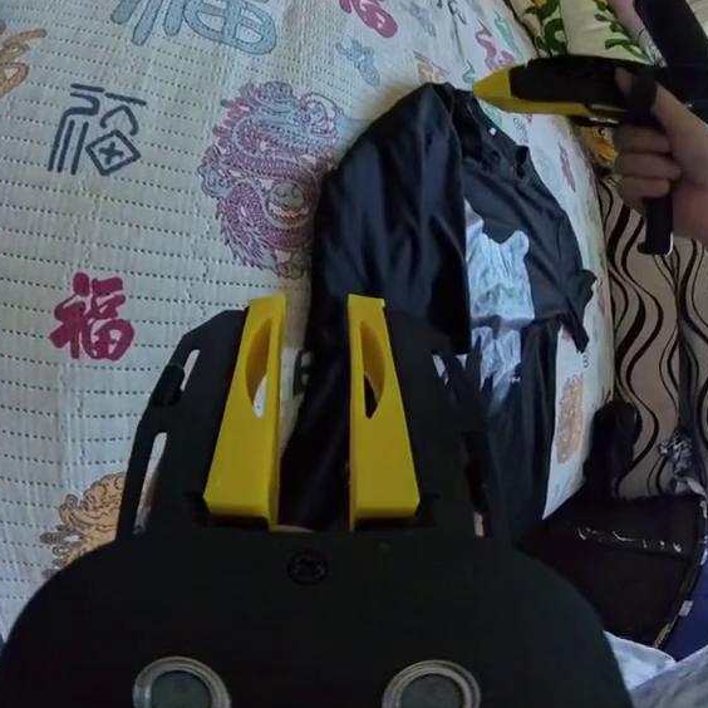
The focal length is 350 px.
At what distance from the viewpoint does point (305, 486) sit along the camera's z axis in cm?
30.2

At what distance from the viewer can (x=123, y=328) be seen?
21.5 cm

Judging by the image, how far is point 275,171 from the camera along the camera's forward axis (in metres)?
0.285

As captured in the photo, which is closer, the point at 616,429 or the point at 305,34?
the point at 305,34

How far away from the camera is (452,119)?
0.419 meters

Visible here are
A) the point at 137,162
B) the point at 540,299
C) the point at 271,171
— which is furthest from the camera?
the point at 540,299

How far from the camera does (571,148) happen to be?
96.6 centimetres

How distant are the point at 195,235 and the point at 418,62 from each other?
0.463 m

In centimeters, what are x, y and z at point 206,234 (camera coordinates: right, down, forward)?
(-11.7, -9.2, 25.0)

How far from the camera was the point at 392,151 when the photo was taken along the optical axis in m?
0.338

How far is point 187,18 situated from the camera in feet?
0.692

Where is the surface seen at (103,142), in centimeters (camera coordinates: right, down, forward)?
(-18.9, -15.3, 18.9)

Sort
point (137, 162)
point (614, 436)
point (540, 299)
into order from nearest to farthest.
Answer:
point (137, 162), point (540, 299), point (614, 436)

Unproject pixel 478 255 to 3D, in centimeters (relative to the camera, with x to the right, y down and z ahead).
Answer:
(17.8, -13.3, 46.6)

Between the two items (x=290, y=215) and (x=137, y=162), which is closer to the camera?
(x=137, y=162)

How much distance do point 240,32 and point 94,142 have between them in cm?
20.3

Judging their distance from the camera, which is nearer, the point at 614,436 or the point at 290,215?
the point at 290,215

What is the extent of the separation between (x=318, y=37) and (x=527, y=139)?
22.70 inches

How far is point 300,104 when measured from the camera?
296mm

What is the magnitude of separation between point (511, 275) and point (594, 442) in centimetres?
73.7

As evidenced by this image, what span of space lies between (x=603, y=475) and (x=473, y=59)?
3.689ft

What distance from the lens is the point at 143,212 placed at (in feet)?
0.710

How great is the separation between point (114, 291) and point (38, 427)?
0.368ft
